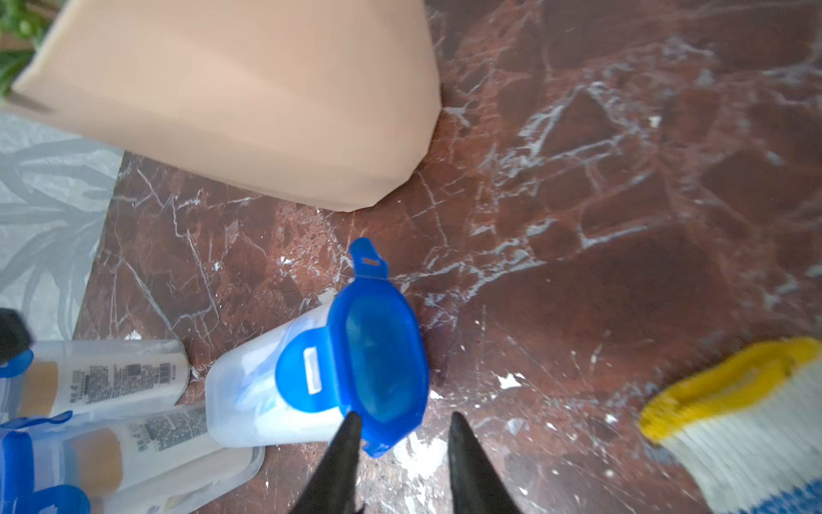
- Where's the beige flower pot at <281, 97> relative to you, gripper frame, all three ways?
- The move is 5.1 centimetres to the left, 9.0 centimetres up and 7.3 centimetres forward.
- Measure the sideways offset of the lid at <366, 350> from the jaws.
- 1.9 centimetres to the left, roughly.
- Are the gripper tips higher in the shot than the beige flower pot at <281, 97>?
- No.
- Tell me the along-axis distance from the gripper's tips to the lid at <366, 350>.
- About 5.3 centimetres along the axis.
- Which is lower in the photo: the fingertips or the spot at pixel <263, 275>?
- In the photo, the fingertips appear lower than the spot at pixel <263, 275>.
